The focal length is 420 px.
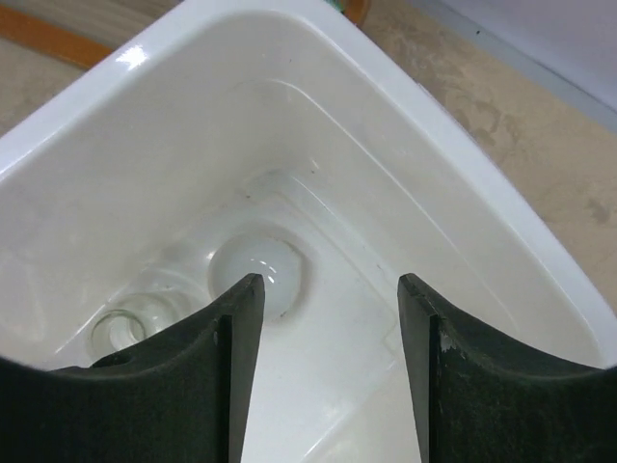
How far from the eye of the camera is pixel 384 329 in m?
0.322

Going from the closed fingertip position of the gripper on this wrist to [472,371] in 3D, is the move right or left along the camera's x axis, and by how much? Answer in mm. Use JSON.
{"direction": "right", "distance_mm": 19}

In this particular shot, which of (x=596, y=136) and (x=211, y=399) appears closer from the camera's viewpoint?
(x=211, y=399)

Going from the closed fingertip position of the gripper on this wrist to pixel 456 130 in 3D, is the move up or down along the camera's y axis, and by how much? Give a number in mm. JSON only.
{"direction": "up", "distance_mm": 56}

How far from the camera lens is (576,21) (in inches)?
12.17

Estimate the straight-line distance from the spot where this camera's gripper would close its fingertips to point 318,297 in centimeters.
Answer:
17.6

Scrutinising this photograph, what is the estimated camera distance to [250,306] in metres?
0.124

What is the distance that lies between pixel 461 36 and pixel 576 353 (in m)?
0.297

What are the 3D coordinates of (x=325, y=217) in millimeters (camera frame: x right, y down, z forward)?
(14, -11, 329)

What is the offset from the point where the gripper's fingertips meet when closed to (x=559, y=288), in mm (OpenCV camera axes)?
(88, 4, 3)

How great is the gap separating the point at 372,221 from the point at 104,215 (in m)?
0.159

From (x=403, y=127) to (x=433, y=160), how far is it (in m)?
0.018

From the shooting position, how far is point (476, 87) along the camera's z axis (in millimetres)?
347

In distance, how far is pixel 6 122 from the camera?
1.072ft

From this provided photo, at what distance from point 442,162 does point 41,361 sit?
0.306 m

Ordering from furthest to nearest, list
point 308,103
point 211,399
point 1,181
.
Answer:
1. point 308,103
2. point 1,181
3. point 211,399

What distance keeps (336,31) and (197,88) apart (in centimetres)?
6.3

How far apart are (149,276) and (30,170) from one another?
0.587 feet

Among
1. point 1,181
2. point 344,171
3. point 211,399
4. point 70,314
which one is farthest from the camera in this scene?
point 70,314

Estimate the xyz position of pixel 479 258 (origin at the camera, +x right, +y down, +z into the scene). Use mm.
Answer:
(78, 13, 185)

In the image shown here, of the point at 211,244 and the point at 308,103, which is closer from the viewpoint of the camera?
the point at 308,103

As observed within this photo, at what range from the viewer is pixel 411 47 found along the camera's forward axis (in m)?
0.348

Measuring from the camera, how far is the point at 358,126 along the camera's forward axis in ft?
0.634

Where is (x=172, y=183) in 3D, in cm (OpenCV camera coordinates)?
(-7.6, -2.7, 23.8)

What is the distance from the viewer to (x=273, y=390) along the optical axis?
12.34 inches

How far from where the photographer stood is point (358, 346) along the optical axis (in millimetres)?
320

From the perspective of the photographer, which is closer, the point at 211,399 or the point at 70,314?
the point at 211,399
